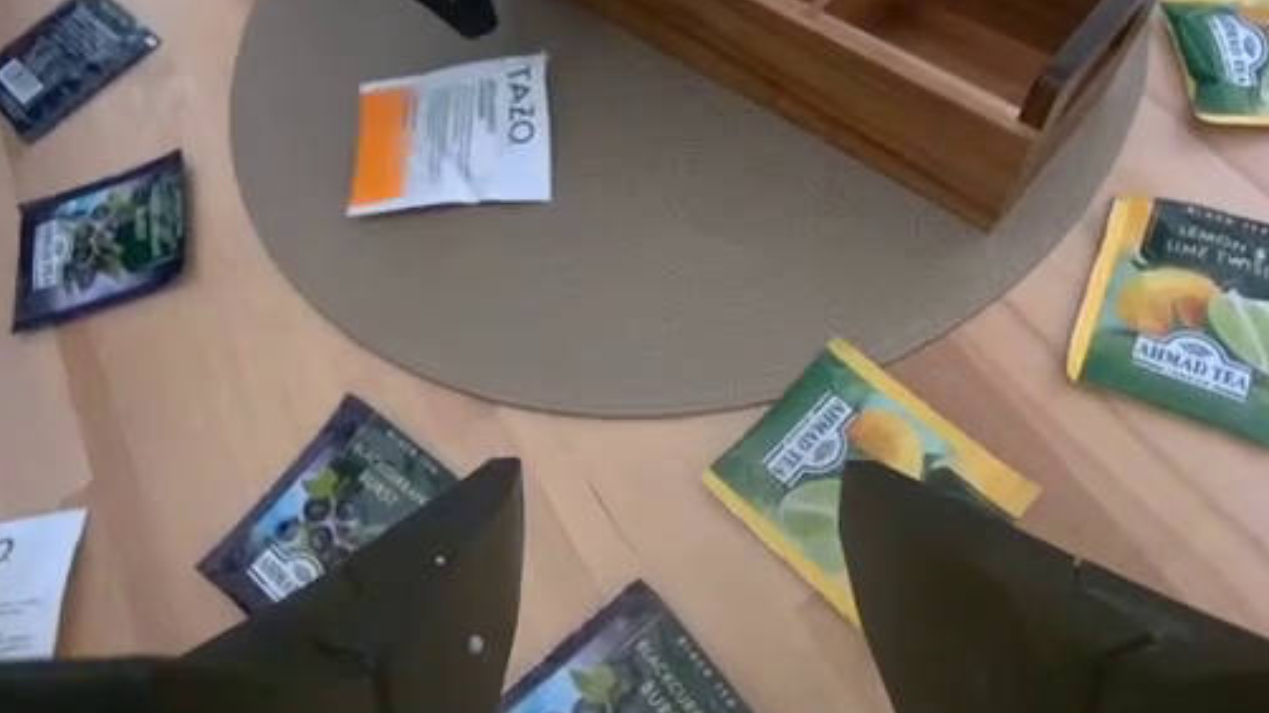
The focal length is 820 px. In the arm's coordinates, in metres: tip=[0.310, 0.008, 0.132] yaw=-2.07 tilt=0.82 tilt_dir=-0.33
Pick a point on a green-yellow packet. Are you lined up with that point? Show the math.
Green-yellow packet: pixel (1204, 322)
Spot straight below the gripper: (741, 634)
Offset right in the picture ~ 0.148 m
Offset up in the picture ~ 0.088 m
Picture right, in the arm's axes = (cos(yaw), sin(yaw)) = (cos(-2.07), sin(-2.07)) = (-0.479, -0.878)
Picture up, in the arm's axes = (-sin(yaw), cos(yaw)) = (0.878, -0.479)
Move = offset right * picture right + offset up * picture up = 0.148 * (-0.479, -0.878) + 0.088 * (0.878, -0.479) = (0.006, -0.172) m
Target = tip + move = (0.310, 0.008) + (0.006, -0.172) = (0.316, -0.164) m
Distance to move = sqrt(0.006**2 + (-0.172)**2) = 0.172 m
Lined up (within 0.02 m)? 0.172 >= 0.02, so no
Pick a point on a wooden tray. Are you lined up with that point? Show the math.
Wooden tray: pixel (911, 21)
Spot straight below the gripper: (741, 634)
Offset right in the picture ~ 0.078 m
Offset up in the picture ~ 0.220 m
Picture right, in the arm's axes = (cos(yaw), sin(yaw)) = (cos(-2.07), sin(-2.07)) = (-0.479, -0.878)
Picture up, in the arm's axes = (-sin(yaw), cos(yaw)) = (0.878, -0.479)
Move = offset right * picture right + offset up * picture up = 0.078 * (-0.479, -0.878) + 0.220 * (0.878, -0.479) = (0.156, -0.174) m
Target = tip + move = (0.310, 0.008) + (0.156, -0.174) = (0.466, -0.166) m
Distance to move = sqrt(0.156**2 + (-0.174)**2) = 0.234 m
Lined up (within 0.02 m)? 0.234 >= 0.02, so no
